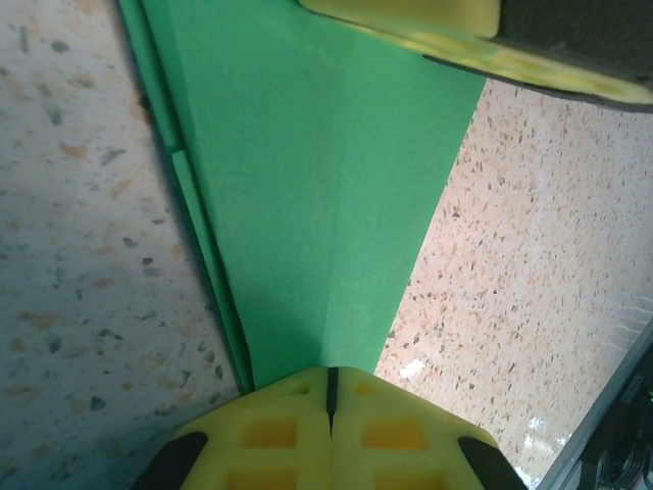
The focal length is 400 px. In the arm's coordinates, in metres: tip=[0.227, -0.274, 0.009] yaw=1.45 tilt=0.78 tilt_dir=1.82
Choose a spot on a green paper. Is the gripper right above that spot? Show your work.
Green paper: pixel (320, 133)
Going straight down, the gripper lands at: (322, 384)
Offset right in the picture ≈ -0.002 m
Offset up in the picture ≈ 0.058 m
Picture right, in the arm's axes = (cos(yaw), sin(yaw)) = (cos(1.45), sin(1.45)) = (0.121, 0.993)
Picture up, in the arm's axes = (-sin(yaw), cos(yaw)) = (-0.993, 0.121)
Move = offset right × picture right + offset up × picture up = -0.002 × (0.121, 0.993) + 0.058 × (-0.993, 0.121) = (-0.058, 0.005) m
New position = tip + move = (0.227, -0.274) + (-0.058, 0.005) = (0.169, -0.269) m
Length of the move = √((-0.058)² + 0.005²) = 0.058 m
Lined up (within 0.02 m)? 0.058 ≥ 0.02, so no
